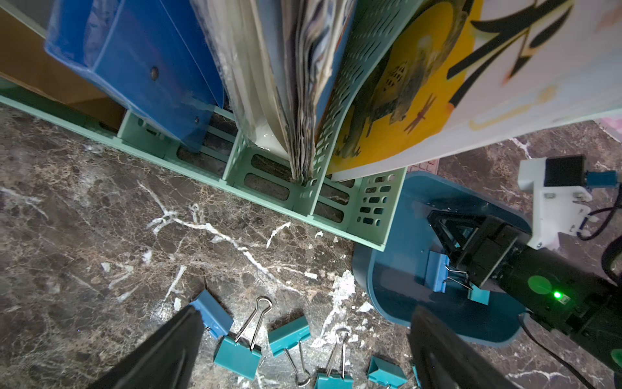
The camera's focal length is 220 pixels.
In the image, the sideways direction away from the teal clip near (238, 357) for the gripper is right.
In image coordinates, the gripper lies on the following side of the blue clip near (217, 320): right.
